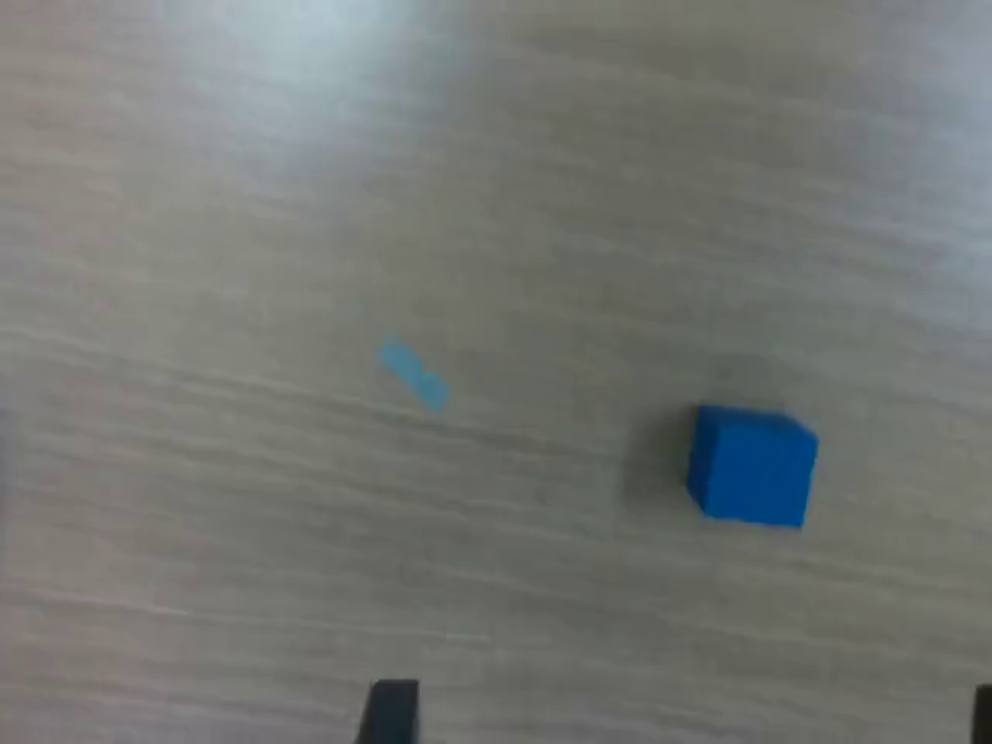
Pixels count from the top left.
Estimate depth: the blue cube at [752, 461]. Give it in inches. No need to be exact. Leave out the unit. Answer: 9
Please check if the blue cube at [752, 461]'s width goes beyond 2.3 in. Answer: no
